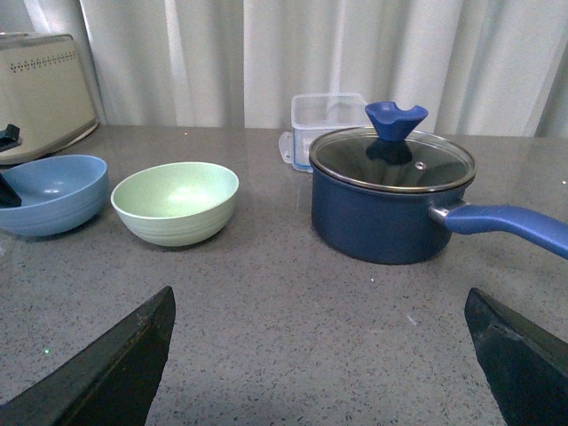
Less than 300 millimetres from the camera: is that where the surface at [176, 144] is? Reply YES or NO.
NO

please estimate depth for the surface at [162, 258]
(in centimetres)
Approximately 36.4 centimetres

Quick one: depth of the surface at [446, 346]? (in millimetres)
Approximately 269 millimetres

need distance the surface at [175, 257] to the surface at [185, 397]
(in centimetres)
Approximately 15.9 centimetres

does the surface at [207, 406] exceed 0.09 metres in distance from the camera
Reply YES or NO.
YES

